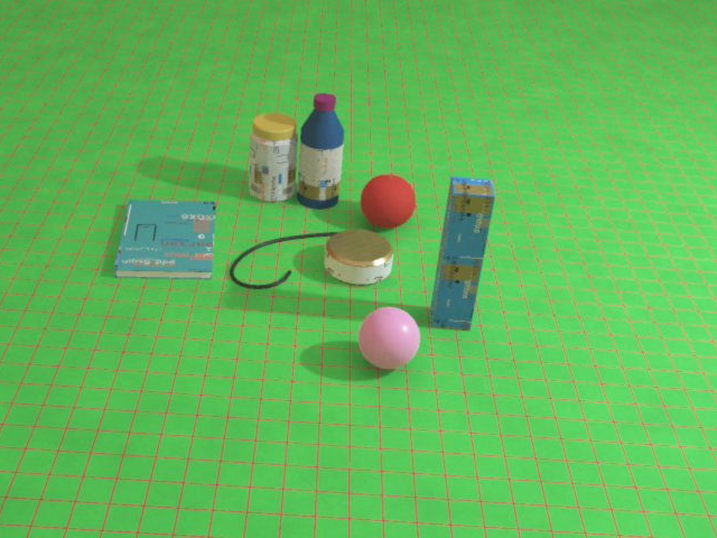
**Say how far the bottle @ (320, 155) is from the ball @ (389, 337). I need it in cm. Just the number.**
37

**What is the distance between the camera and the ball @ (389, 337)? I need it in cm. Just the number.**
102

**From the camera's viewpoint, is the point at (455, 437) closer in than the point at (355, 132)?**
Yep

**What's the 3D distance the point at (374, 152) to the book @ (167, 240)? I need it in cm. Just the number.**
41

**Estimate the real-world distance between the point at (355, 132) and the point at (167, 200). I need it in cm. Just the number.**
37

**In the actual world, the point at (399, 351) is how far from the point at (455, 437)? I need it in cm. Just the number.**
11

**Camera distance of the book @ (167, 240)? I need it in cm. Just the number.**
122

